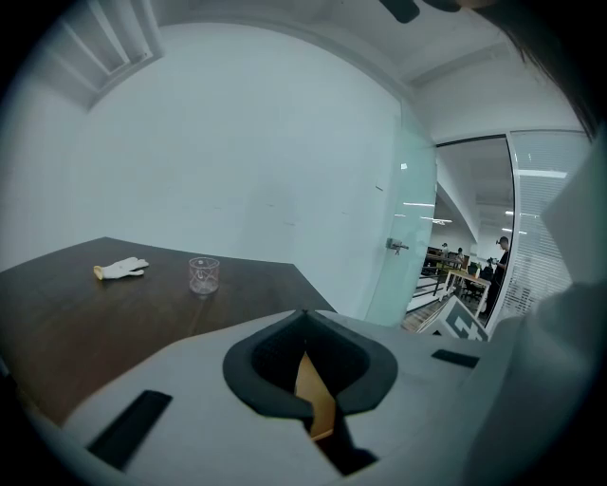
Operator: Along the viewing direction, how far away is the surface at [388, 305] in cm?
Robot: About 127.3 centimetres from the camera.
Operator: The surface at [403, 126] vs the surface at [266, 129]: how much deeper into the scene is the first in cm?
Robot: About 32.5 centimetres further away.
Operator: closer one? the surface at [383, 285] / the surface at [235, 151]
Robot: The surface at [235, 151] is closest.
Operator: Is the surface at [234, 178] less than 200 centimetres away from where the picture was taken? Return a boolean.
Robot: true
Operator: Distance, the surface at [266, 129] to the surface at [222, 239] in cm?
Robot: I get 68.6 centimetres.
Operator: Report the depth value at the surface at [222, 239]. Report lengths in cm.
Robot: Estimated at 73.3 centimetres.
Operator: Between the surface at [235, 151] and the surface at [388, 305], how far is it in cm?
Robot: Close to 176.8 centimetres.
